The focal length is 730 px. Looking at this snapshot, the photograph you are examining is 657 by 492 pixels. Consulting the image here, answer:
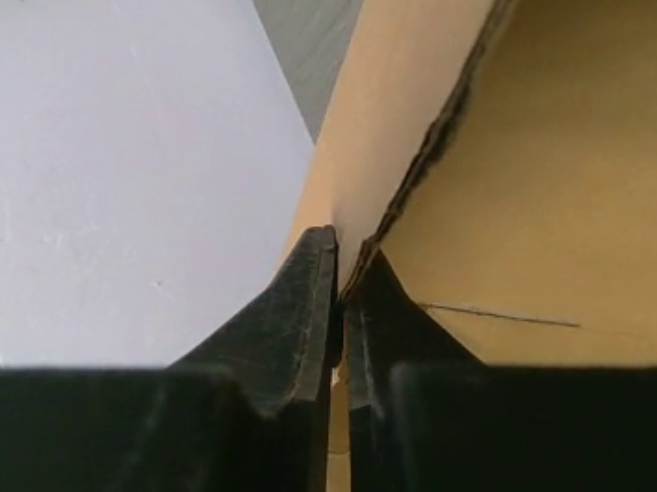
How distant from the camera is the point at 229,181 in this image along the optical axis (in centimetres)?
65.8

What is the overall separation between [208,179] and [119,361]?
0.17 meters

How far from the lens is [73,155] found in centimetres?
62.2

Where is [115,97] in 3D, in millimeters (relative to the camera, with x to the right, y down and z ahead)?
(-187, -131, 636)

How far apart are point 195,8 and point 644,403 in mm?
683

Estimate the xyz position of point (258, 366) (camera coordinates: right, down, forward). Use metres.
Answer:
(-0.008, 0.013, 0.084)

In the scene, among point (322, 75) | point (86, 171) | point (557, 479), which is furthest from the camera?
point (86, 171)

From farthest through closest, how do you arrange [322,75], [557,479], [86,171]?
[86,171] > [322,75] > [557,479]

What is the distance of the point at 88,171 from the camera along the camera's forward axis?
62.5cm

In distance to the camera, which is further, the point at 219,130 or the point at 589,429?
the point at 219,130

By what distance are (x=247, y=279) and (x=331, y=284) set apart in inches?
21.45

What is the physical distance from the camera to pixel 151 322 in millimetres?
629

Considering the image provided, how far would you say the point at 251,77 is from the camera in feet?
2.20

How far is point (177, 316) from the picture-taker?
63.5 cm

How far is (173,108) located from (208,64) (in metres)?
0.05

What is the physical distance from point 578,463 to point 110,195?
62.9 centimetres

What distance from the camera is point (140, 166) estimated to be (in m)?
0.64

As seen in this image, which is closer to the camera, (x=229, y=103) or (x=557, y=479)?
(x=557, y=479)

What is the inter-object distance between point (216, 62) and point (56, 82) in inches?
5.52

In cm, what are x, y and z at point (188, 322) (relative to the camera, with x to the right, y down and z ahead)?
(-12.0, 6.4, 63.8)

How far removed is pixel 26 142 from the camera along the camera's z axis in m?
0.61

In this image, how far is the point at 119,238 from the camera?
0.63 meters

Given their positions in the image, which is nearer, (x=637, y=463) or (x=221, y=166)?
(x=637, y=463)
